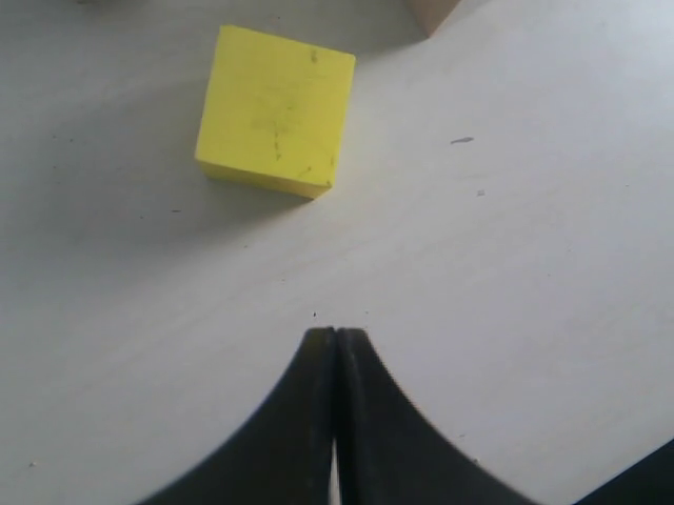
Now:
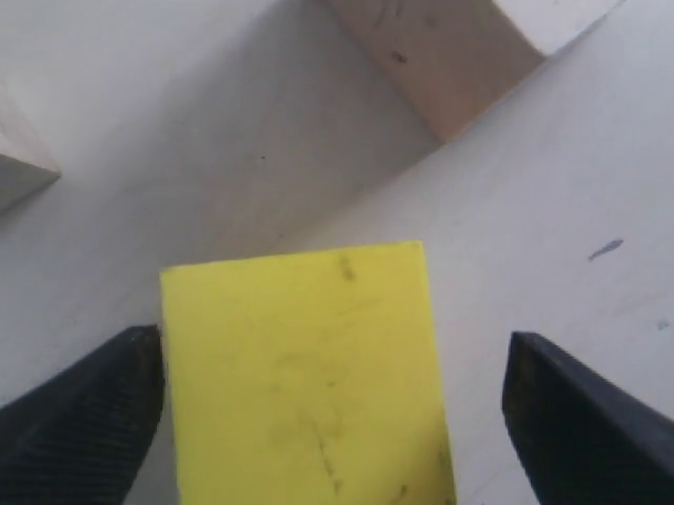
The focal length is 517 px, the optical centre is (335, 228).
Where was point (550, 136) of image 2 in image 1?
[451, 65]
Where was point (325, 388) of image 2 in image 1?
[286, 109]
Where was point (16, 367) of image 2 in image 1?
[93, 89]
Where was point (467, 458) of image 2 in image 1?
[345, 231]
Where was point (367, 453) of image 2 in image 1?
[296, 146]
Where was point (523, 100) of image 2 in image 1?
[442, 39]
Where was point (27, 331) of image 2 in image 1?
[106, 70]
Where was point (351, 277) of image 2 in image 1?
[315, 61]
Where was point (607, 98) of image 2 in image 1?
[490, 55]
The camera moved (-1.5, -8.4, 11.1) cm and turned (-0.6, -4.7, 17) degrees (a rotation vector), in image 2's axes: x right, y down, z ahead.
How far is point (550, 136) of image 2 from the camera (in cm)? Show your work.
Match in image 1: (451, 65)
Lens distortion: small
With the camera's turn undone = (451, 65) rotated by (0.6, 4.7, -17) degrees = (441, 22)
Shift in y = 22 - 136 = -114 px
Pixels from centre = 22 - 228 = -206 px
Depth = (focal length * move down - pixels from centre * move ahead) / shift = (517 * (-8.4) - (-206) * 11.1) / (-114) = (-4342.8 - (-2286.6)) / (-114) = -2056.2 / (-114) = 18.0 cm
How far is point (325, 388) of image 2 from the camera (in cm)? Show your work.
Match in image 1: (286, 109)
Lens distortion: small
With the camera's turn undone = (286, 109) rotated by (0.6, 4.7, -17) degrees = (295, 117)
Shift in y = 117 - 388 = -271 px
Pixels from centre = 117 - 228 = -111 px
Depth = (focal length * move down - pixels from centre * move ahead) / shift = (517 * (-8.4) - (-111) * 11.1) / (-271) = (-4342.8 - (-1232.1)) / (-271) = -3110.7 / (-271) = 11.5 cm
